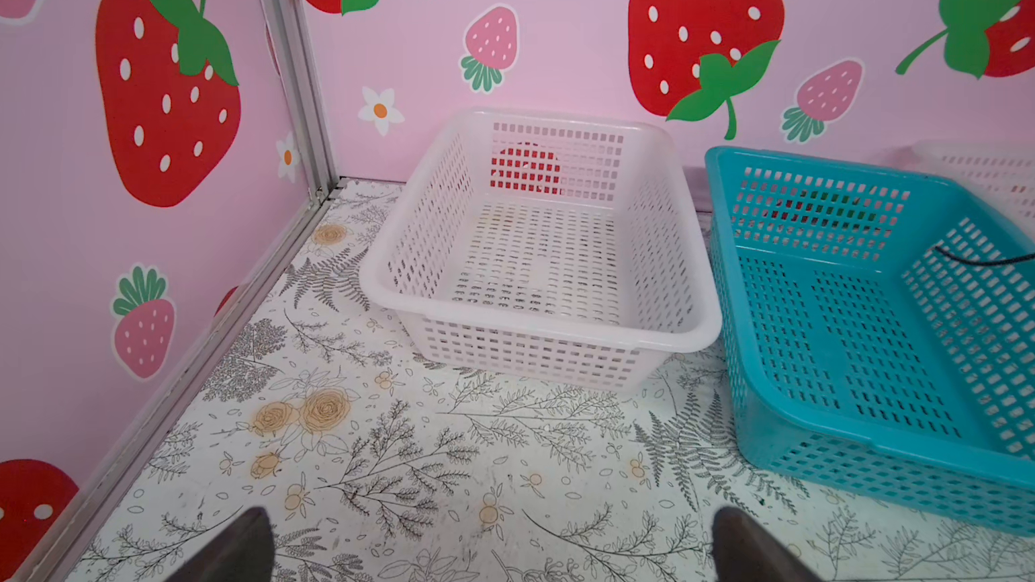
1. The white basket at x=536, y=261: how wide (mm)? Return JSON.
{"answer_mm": 264}
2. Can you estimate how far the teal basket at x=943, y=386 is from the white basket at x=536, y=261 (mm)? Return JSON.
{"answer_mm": 386}
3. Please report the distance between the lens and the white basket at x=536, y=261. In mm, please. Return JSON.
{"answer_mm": 509}
